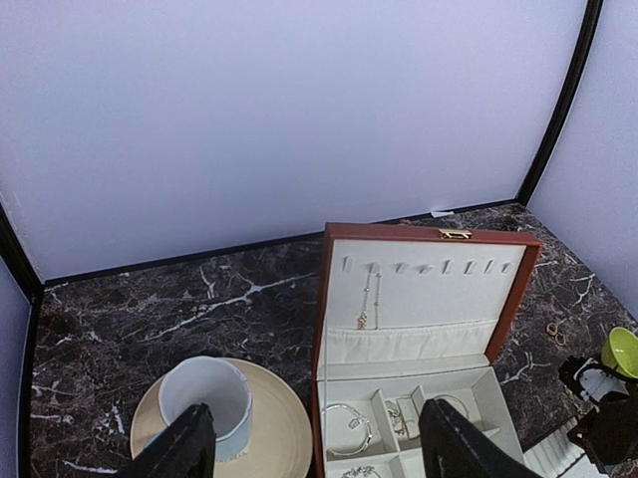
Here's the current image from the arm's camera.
(1) 10 centimetres forward along the gripper axis — would that still leave it short of the jewelry box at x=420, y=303?
Solution: yes
(2) so is the jewelry box left of the tool tip or what
Solution: no
